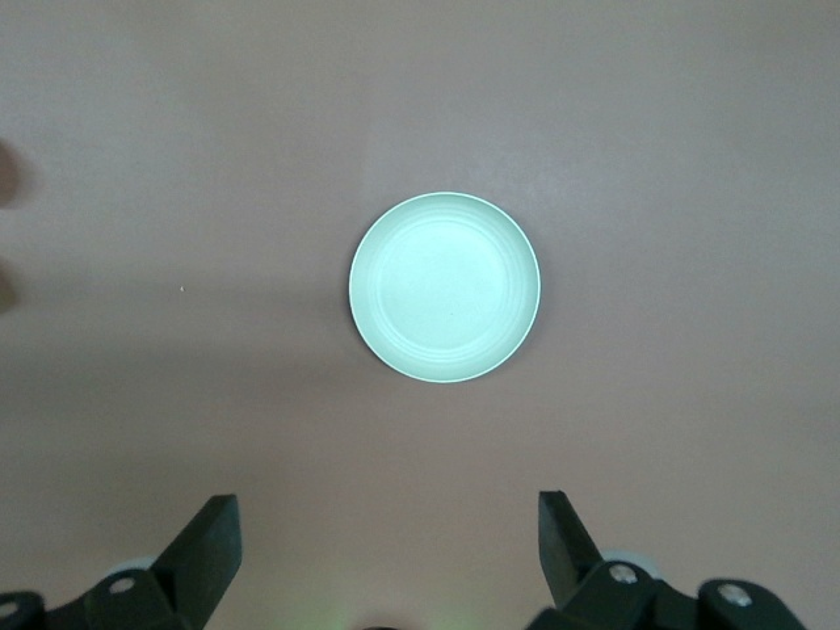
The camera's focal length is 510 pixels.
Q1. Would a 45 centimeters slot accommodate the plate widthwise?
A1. yes

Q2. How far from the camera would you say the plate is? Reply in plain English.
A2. The range from the camera to the plate is 60.9 centimeters.

